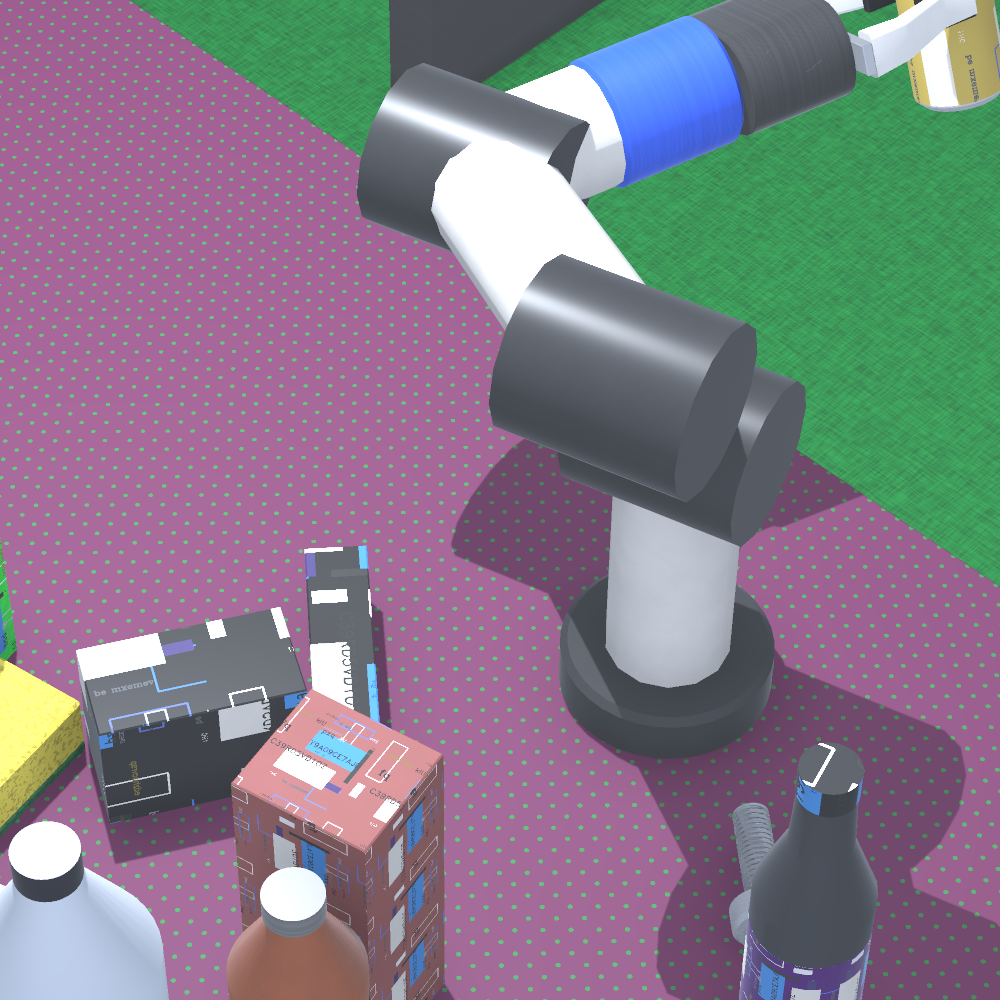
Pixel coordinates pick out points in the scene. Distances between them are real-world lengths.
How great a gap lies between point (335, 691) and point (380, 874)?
0.763 ft

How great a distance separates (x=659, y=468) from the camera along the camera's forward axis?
5.077 ft

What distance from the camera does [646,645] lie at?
178.9cm

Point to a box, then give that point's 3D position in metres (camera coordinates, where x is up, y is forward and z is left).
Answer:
(185, 709), at (-0.109, 1.743, 0.163)

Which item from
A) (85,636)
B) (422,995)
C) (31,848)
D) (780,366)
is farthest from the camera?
(780,366)

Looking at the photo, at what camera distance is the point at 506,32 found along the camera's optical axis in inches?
139.46

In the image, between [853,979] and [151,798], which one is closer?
[853,979]

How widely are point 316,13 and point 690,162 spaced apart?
1.516 ft

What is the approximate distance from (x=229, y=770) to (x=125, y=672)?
0.258 feet

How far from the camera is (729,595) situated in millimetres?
1782

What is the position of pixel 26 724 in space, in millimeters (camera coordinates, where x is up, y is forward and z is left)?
(-119, 1782, 252)

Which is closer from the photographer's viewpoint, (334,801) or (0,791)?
(334,801)

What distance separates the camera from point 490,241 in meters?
1.667

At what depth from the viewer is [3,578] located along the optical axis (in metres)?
1.821

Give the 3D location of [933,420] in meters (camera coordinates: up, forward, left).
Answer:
(0.077, 3.237, -0.418)

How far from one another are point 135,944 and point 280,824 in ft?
0.487

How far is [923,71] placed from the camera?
6.110 ft

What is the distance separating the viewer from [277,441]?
1978 millimetres
